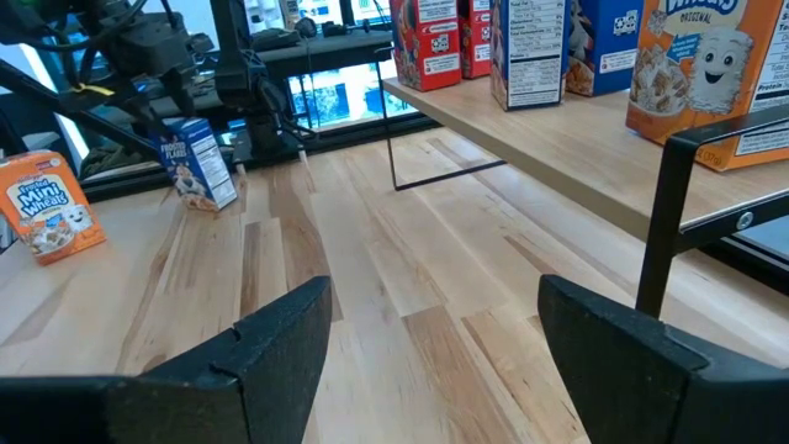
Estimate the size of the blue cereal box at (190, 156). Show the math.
Physical size ≈ 13.2 cm
Endpoints: (174, 118), (215, 211)
Size in the image = √((215 − 174)² + (211 − 118)²) = 102 px
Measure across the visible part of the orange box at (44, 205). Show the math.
Physical size ≈ 12.5 cm
Endpoints: (18, 155), (70, 254)
Size in the image = √((70 − 18)² + (254 − 155)²) = 112 px
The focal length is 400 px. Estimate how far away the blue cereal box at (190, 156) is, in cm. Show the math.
Depth = focal length × physical size ÷ size in the image = 400 × 13.2 ÷ 102 = 51.8 cm
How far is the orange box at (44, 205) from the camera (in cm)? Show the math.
Depth = focal length × physical size ÷ size in the image = 400 × 12.5 ÷ 112 = 44.6 cm
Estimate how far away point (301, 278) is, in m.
0.40
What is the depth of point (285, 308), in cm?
8.3
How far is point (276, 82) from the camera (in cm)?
103.4
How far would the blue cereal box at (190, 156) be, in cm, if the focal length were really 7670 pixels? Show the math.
Depth = focal length × physical size ÷ size in the image = 7670 × 13.2 ÷ 102 = 992.6 cm
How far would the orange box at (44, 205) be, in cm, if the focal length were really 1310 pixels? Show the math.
Depth = focal length × physical size ÷ size in the image = 1310 × 12.5 ÷ 112 = 146.2 cm
